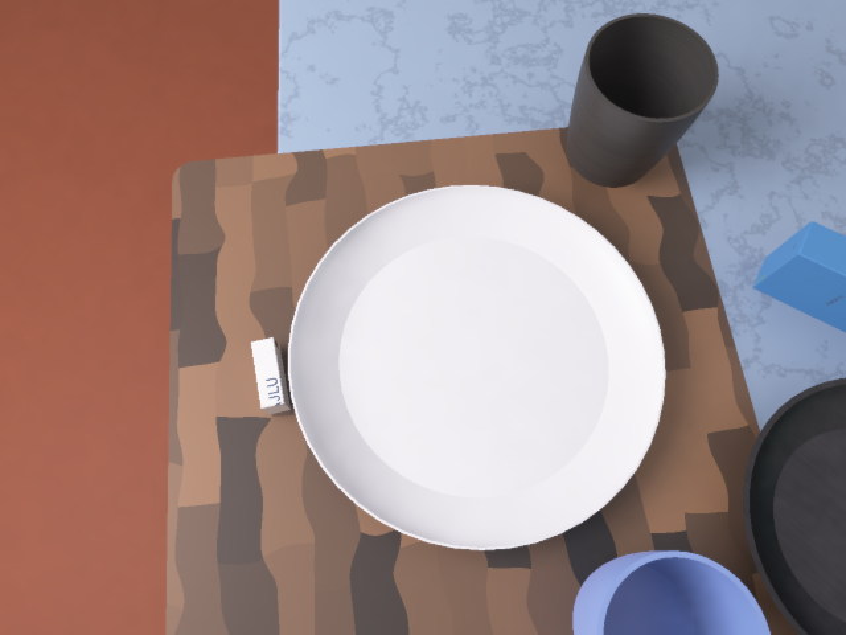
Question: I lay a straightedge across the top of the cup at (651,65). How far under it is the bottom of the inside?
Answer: roughly 0.10 m

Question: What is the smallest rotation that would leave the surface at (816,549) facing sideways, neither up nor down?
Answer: roughly 90°

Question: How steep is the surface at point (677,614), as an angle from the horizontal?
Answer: roughly 0°

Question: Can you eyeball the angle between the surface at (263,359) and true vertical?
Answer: roughly 90°

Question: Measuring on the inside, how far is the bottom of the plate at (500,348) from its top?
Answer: roughly 0.02 m

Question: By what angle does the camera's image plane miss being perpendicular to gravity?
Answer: roughly 19°

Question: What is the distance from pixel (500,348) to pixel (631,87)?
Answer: roughly 0.25 m

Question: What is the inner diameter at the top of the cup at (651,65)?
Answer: roughly 0.09 m

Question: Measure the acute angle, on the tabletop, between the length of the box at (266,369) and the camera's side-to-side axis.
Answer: roughly 77°

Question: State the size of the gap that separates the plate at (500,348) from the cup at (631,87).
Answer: roughly 0.05 m

